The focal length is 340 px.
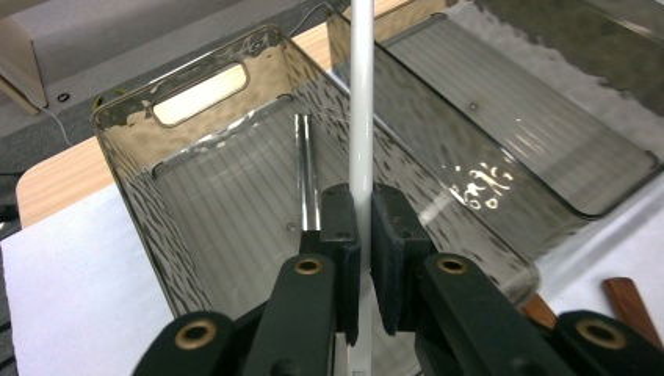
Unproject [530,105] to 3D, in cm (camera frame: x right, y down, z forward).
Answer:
(17.9, -7.3, 30.2)

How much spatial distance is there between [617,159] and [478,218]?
182mm

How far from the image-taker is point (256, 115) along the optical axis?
324 mm

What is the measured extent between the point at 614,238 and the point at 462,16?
0.255 meters

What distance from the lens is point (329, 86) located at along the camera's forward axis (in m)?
0.243

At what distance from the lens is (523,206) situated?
202mm

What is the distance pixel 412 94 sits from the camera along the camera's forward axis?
0.244 meters

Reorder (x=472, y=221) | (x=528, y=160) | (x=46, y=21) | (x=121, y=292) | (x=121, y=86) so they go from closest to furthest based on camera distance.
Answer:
(x=472, y=221), (x=121, y=292), (x=528, y=160), (x=121, y=86), (x=46, y=21)

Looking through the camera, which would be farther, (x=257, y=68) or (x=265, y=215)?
(x=257, y=68)

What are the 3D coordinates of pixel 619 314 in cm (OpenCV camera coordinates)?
(17.9, 7.8, 20.9)

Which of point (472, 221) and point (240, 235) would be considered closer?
point (472, 221)

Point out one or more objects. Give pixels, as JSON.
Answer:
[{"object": "long white plastic chopstick", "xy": [360, 102]}]

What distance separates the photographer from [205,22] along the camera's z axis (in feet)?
5.080

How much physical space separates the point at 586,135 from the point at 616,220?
76mm

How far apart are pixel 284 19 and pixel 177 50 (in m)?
0.485

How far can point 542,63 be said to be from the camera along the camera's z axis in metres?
0.306

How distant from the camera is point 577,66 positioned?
279 mm

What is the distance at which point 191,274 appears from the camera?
227mm
